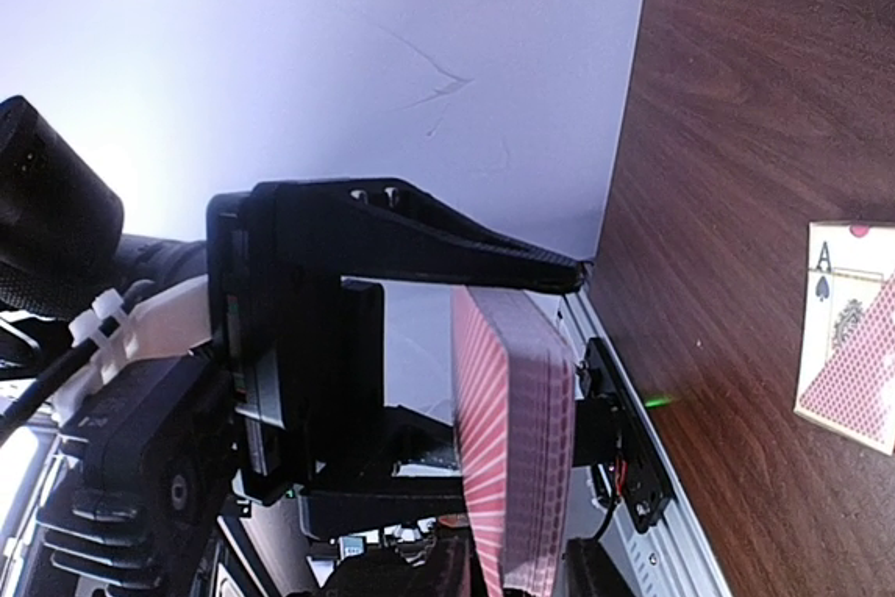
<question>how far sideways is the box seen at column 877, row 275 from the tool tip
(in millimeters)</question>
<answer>147 mm right, roughly.</answer>
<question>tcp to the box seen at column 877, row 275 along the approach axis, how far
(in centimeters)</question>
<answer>The box seen at column 877, row 275: 10.2 cm.</answer>
